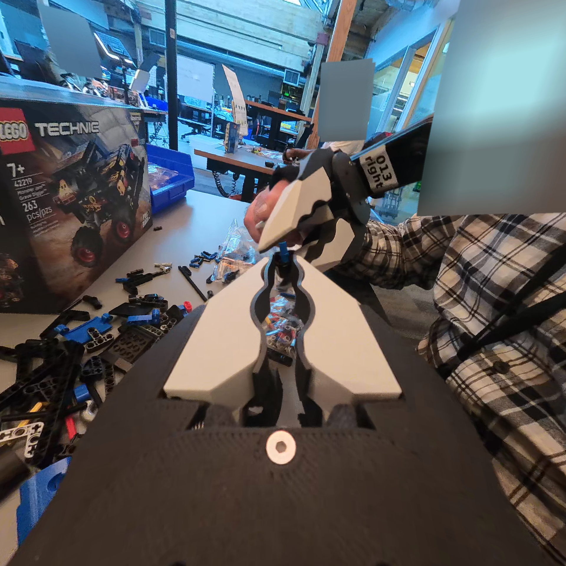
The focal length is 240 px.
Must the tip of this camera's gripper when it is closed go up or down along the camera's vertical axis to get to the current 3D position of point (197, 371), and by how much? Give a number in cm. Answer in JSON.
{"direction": "down", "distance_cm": 4.1}

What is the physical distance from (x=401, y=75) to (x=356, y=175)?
18.039ft

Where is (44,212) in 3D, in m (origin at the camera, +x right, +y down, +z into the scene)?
(-0.219, -0.064, 0.218)

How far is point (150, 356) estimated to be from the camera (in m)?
0.073

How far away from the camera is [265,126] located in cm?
442.8

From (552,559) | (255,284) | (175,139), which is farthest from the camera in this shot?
(175,139)

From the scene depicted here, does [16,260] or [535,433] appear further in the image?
[16,260]

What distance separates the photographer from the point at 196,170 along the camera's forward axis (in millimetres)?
3759

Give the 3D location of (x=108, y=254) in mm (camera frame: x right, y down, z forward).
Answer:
(-241, -40, 328)

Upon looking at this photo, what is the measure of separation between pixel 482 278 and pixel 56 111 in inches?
18.13

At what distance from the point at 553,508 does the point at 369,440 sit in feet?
0.859

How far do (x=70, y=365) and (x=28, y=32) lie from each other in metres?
7.423

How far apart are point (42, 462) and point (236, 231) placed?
15.06 inches

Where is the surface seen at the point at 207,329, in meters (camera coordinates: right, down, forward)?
(-0.027, 0.016, 0.083)

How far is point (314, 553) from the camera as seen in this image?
0.122ft

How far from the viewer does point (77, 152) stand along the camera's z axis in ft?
0.809

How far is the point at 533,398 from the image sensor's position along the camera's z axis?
20.1 cm

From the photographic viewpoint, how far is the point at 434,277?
0.409m

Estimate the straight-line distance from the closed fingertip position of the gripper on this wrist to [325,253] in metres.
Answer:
0.041

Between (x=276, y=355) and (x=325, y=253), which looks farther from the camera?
(x=276, y=355)

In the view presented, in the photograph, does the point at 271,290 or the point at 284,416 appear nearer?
the point at 284,416

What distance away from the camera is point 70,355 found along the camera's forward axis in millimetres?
211

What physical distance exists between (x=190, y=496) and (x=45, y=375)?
237 mm

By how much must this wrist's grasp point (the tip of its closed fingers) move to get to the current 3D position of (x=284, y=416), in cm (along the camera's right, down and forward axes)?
(0.1, 14.0, 6.9)

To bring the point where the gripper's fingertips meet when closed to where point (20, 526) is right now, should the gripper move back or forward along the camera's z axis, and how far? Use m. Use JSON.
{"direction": "back", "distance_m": 0.021}

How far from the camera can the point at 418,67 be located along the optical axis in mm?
4018

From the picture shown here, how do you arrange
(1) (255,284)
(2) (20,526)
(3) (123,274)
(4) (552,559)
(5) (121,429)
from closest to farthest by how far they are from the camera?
(5) (121,429) < (1) (255,284) < (2) (20,526) < (4) (552,559) < (3) (123,274)
